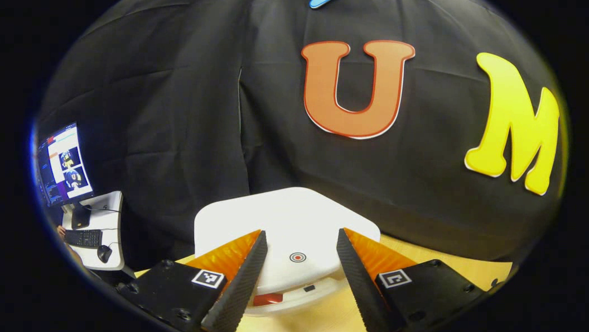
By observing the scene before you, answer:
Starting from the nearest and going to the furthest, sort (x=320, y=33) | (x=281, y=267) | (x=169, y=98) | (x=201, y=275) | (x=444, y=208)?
(x=201, y=275) → (x=281, y=267) → (x=444, y=208) → (x=320, y=33) → (x=169, y=98)

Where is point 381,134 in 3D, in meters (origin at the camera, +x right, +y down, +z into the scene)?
(0.204, -0.083, 0.376)

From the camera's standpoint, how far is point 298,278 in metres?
0.115

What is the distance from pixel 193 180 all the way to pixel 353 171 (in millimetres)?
616

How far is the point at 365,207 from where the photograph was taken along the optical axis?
469 mm

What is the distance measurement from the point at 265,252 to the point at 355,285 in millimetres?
85

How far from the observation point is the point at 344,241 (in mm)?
133

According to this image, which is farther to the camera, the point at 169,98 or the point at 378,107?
the point at 169,98

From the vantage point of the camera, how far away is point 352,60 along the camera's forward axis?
1.191ft

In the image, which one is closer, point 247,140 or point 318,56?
point 318,56

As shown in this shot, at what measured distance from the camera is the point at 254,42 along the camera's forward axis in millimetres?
488

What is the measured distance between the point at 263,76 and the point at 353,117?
0.344 meters

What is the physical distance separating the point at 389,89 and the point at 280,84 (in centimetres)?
32.7

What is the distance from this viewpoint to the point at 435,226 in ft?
1.100

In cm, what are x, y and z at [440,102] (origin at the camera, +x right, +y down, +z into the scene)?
(30.2, -14.9, 25.7)

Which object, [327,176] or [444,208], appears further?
[327,176]

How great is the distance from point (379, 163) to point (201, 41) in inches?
29.42

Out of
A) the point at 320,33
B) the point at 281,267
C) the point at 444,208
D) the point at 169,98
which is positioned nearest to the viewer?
the point at 281,267

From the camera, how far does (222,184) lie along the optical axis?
2.408ft

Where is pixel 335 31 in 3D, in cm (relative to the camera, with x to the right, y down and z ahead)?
(10.6, -43.0, 35.8)

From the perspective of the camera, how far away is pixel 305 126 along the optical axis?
20.08 inches

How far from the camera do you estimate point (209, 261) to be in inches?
3.63

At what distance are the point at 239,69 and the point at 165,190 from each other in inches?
24.87
